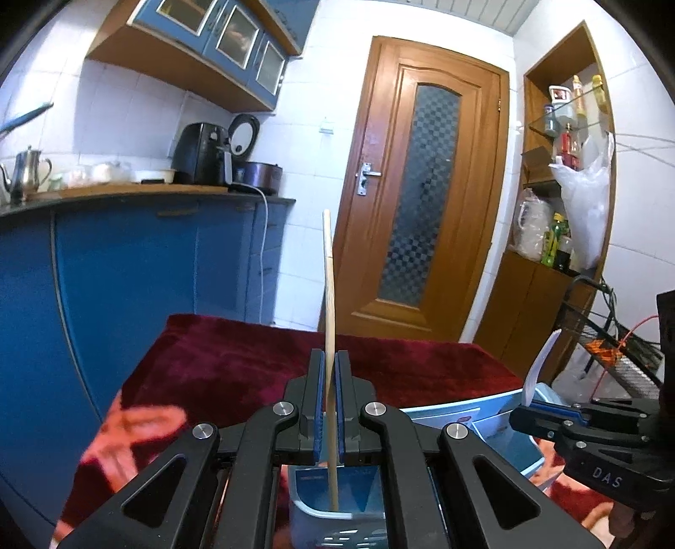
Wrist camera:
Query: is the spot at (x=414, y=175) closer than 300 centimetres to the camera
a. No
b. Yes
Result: b. Yes
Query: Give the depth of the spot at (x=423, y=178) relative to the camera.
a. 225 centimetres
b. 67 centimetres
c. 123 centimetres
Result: c. 123 centimetres
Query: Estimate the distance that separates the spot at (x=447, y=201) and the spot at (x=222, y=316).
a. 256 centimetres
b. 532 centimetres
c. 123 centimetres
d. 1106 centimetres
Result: c. 123 centimetres
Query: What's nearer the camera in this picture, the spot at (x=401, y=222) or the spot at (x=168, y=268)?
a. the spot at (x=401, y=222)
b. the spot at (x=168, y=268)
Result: b. the spot at (x=168, y=268)
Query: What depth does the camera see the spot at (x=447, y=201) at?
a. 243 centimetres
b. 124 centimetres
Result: b. 124 centimetres
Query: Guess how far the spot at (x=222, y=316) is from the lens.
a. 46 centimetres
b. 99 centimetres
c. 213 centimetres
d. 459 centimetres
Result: b. 99 centimetres
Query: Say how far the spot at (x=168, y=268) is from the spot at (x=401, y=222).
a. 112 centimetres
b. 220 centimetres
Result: a. 112 centimetres
